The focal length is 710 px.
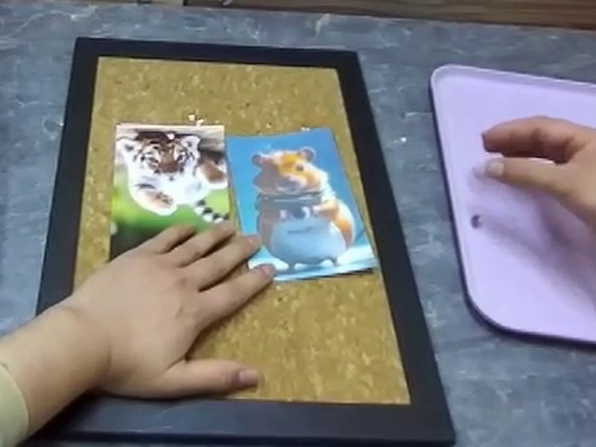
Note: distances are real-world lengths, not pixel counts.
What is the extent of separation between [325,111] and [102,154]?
0.227m

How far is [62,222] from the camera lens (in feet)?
1.878

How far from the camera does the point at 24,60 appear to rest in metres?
0.688

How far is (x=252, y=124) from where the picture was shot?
2.242ft

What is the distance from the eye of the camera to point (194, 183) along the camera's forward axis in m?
0.629

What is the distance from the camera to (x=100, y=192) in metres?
0.599

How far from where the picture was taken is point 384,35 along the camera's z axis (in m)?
0.817

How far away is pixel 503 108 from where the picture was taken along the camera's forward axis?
76.3 cm

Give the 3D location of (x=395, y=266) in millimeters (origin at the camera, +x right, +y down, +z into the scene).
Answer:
(78, 33, 621)

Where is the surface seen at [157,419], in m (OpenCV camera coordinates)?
(-0.100, 0.136, 0.513)

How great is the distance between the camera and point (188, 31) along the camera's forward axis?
755 millimetres

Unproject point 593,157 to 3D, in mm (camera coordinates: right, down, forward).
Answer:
(230, -56, 612)

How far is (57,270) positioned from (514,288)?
0.377 meters

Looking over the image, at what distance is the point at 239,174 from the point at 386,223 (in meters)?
0.133

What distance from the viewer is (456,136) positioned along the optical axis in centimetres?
72.8

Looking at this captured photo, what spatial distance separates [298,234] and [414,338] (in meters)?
0.120

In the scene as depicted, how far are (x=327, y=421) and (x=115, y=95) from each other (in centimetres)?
34.8

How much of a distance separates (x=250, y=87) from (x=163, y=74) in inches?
3.53
